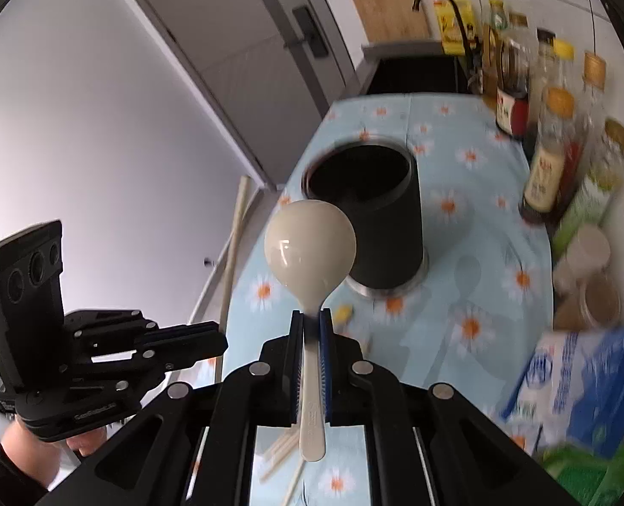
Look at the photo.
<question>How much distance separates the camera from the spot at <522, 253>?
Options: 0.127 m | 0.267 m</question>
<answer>0.267 m</answer>
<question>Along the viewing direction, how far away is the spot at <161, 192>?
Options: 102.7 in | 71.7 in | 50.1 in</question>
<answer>50.1 in</answer>
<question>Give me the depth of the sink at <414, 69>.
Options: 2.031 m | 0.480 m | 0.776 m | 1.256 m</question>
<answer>0.776 m</answer>
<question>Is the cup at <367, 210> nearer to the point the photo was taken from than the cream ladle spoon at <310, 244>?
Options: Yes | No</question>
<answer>No</answer>
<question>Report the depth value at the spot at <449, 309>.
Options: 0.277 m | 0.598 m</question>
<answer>0.277 m</answer>
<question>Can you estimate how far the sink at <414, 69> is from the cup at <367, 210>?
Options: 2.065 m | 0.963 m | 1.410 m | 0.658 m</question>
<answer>0.963 m</answer>
